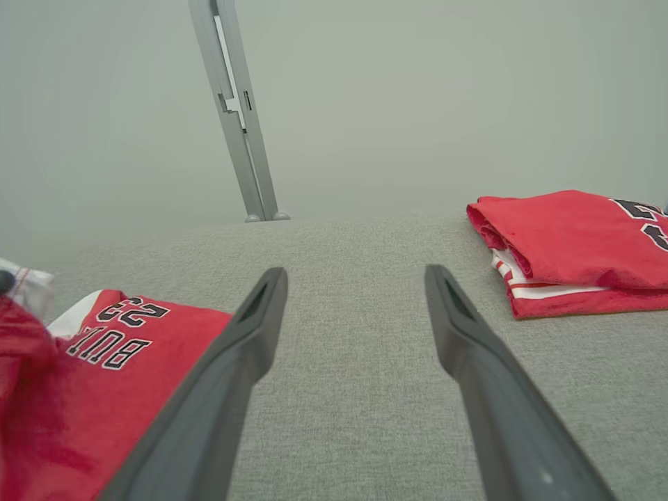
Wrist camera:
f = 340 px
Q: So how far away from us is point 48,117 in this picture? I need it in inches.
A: I'd estimate 28.1 inches.
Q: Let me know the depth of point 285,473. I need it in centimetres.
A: Around 18.6 centimetres.
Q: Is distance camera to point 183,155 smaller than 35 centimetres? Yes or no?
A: no
